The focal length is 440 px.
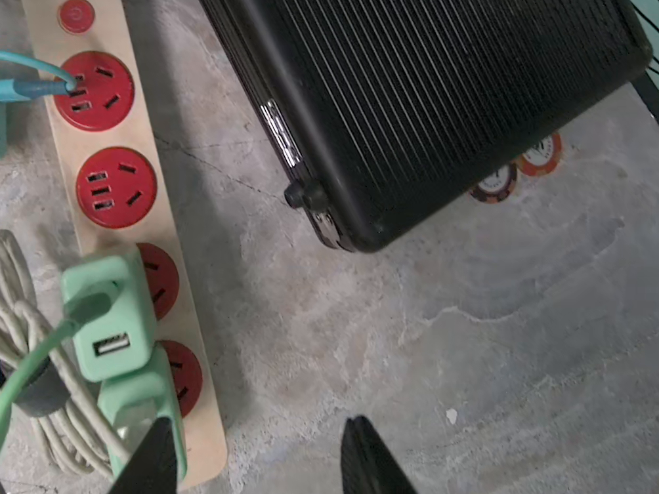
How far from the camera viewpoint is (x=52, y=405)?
178 mm

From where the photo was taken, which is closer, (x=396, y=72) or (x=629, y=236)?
(x=396, y=72)

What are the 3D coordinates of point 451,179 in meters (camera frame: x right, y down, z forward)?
(0.057, -0.032, 0.228)

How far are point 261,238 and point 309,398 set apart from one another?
0.298ft

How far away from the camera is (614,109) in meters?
0.356

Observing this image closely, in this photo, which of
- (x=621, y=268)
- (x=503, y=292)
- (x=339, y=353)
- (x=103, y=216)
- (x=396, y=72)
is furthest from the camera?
(x=621, y=268)

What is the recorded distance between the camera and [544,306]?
334 mm

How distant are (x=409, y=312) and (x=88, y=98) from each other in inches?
8.56

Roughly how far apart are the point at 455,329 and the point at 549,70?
0.151 m

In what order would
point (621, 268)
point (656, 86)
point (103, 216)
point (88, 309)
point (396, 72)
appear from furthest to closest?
point (656, 86)
point (621, 268)
point (396, 72)
point (103, 216)
point (88, 309)

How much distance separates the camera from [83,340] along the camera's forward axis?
0.150 meters

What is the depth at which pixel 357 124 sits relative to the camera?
20.8 cm

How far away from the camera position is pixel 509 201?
12.69 inches

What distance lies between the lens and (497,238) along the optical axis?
1.047ft

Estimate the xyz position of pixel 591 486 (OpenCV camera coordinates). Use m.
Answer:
(0.166, 0.144, 0.349)

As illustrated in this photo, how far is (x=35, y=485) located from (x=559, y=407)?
320 mm

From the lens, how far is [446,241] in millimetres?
304

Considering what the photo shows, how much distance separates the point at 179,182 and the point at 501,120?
17.1cm

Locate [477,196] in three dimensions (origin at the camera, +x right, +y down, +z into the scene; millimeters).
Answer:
(93, -33, 311)

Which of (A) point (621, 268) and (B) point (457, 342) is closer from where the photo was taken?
(B) point (457, 342)

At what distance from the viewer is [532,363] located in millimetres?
331
